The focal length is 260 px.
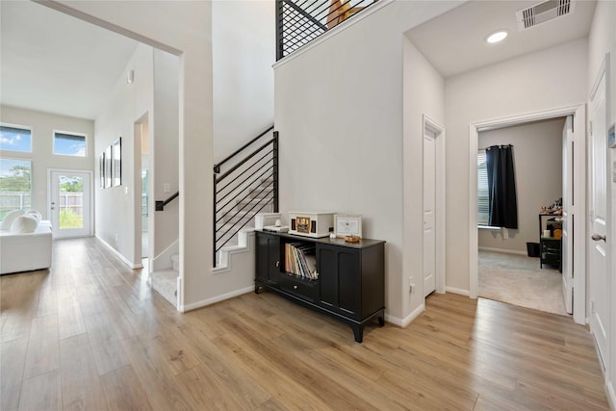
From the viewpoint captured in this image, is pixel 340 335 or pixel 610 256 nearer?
pixel 610 256

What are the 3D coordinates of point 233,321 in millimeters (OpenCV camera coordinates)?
(-691, 1078, 2449)

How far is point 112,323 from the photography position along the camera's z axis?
7.88 feet

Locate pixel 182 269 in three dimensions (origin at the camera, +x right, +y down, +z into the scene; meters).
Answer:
(-1.27, 0.65, 2.67)

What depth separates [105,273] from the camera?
3.96 meters

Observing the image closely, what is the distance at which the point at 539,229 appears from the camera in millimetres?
5008

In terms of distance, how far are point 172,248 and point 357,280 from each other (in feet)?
9.29

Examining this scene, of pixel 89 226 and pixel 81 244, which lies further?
pixel 89 226

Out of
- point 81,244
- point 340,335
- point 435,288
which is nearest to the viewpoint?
point 340,335

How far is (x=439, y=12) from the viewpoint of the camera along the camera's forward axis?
204 cm

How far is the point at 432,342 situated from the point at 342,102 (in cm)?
233

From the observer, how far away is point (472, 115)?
9.74 feet

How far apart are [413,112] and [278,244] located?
187 centimetres

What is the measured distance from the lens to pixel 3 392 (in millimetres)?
1529

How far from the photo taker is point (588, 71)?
7.54 ft

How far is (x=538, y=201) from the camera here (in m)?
5.11

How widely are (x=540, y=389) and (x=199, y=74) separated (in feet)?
12.2

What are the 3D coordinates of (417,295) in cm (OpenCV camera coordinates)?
(106, 87, 256)

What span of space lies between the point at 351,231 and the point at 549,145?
16.3 ft

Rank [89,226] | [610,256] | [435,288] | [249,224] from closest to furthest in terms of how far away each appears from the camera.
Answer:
[610,256], [435,288], [249,224], [89,226]

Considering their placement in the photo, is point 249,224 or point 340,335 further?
point 249,224

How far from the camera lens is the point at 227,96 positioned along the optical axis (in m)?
4.28

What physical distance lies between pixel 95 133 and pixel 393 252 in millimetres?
9126
